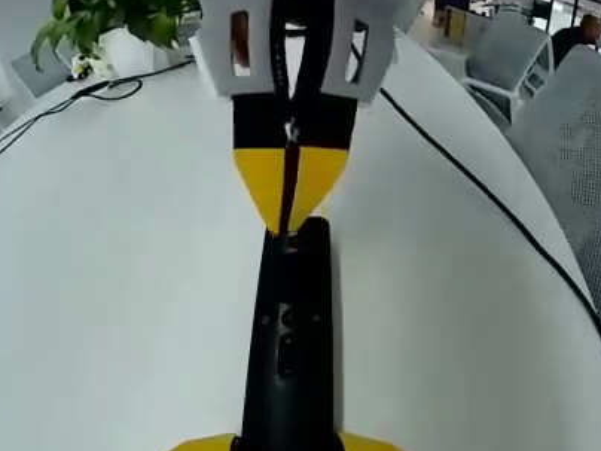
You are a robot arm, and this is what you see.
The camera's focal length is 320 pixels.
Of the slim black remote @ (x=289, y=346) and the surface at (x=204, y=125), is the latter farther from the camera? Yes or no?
Yes.
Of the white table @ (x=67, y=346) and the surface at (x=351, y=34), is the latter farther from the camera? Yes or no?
No.
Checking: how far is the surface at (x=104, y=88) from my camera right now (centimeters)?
55.4 cm.
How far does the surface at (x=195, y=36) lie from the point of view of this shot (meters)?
0.100 m.
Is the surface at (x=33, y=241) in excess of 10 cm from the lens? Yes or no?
Yes.
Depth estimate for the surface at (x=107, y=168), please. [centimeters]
29.0 cm.
